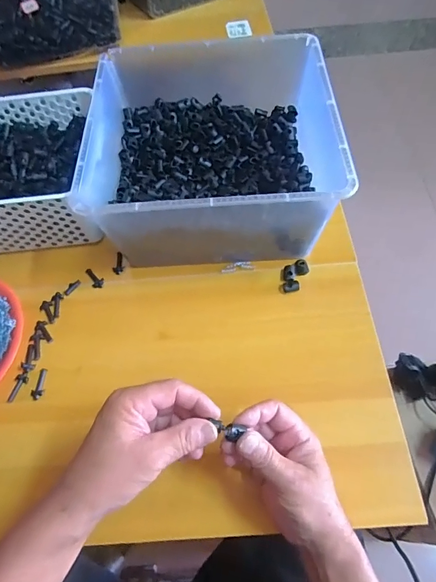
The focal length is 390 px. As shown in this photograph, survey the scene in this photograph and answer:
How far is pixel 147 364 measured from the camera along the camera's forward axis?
468 mm

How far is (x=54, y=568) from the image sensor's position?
0.287m

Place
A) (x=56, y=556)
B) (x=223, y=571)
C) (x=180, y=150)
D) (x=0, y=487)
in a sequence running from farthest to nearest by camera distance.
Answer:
(x=180, y=150)
(x=223, y=571)
(x=0, y=487)
(x=56, y=556)

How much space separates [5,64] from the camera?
0.756 m

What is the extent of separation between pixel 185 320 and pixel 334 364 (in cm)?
18.6

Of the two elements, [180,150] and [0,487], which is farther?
[180,150]

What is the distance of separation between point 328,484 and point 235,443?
0.281 feet

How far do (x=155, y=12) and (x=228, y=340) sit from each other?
2.558 ft

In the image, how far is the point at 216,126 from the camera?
59.9cm

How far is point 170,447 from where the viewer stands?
30.1cm

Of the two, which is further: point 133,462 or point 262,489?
point 262,489

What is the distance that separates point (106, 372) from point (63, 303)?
0.116m

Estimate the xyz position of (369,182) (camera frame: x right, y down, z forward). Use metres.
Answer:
(0.474, -0.340, 1.221)

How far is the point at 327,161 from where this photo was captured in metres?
0.474

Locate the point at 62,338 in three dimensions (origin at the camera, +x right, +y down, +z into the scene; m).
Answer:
(-0.194, 0.060, 0.486)

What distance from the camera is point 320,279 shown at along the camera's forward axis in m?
0.501

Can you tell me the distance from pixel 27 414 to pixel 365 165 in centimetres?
121.5

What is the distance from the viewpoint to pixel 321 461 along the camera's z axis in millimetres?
344

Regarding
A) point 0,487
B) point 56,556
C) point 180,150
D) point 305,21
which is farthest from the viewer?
point 305,21

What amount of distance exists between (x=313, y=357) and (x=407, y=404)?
337mm

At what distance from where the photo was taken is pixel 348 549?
1.046 ft

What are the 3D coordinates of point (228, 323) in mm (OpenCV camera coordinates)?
(13, 41, 488)

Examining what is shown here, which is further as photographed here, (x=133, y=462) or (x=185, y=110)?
(x=185, y=110)
